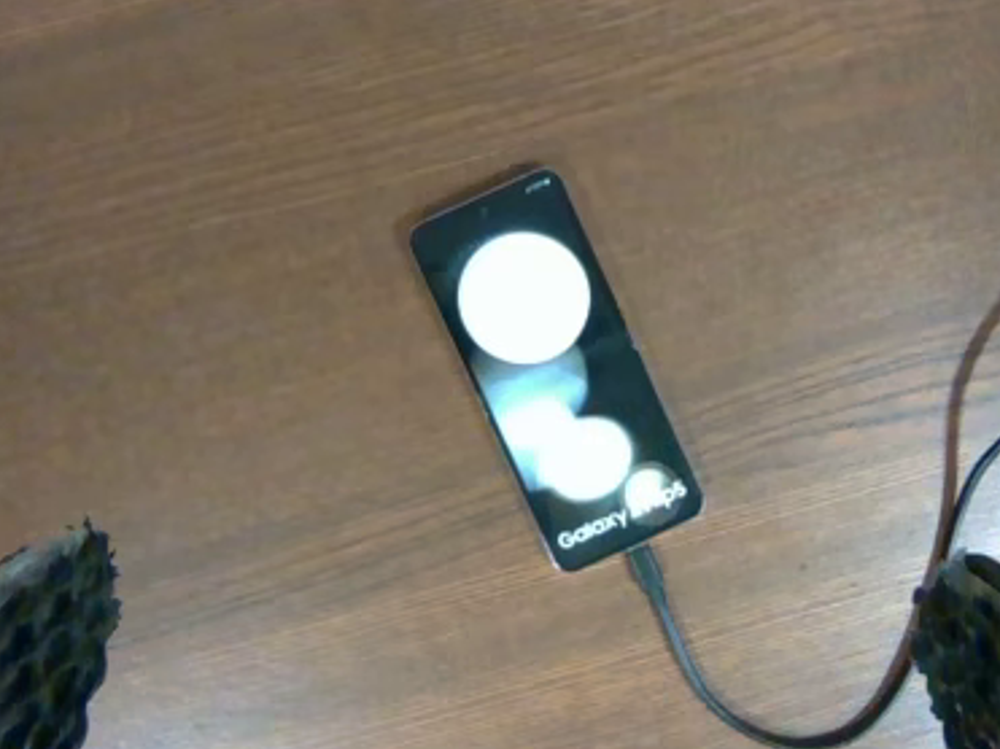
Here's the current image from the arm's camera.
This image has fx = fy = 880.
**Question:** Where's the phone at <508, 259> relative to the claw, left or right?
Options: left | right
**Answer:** left

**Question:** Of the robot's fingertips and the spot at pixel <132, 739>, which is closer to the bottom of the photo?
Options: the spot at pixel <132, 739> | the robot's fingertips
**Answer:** the spot at pixel <132, 739>

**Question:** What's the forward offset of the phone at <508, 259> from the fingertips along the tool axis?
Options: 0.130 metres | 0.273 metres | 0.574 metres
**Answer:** 0.273 metres

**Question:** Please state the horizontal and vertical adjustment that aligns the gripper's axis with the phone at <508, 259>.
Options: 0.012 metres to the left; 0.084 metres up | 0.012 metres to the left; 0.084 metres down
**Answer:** 0.012 metres to the left; 0.084 metres down

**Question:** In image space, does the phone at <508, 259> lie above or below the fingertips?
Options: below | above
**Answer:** above

